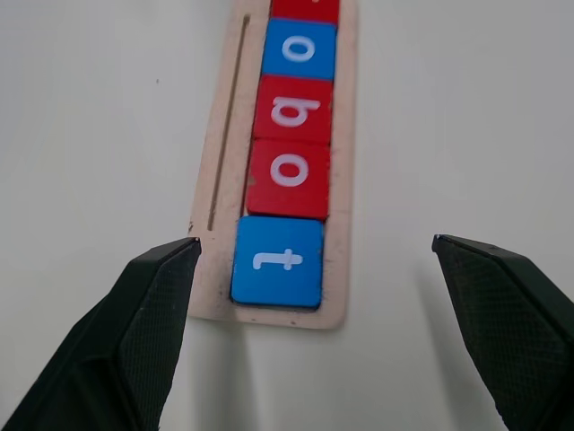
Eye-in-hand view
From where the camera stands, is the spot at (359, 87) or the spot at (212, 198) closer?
spot at (212, 198)
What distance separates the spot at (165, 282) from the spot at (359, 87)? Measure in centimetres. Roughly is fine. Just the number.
14
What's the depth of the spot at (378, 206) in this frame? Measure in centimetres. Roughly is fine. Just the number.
15
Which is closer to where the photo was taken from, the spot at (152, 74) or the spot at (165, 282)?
spot at (165, 282)
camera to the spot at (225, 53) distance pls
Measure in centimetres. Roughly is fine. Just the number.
17
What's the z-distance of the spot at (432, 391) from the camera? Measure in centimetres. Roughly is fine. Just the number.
13
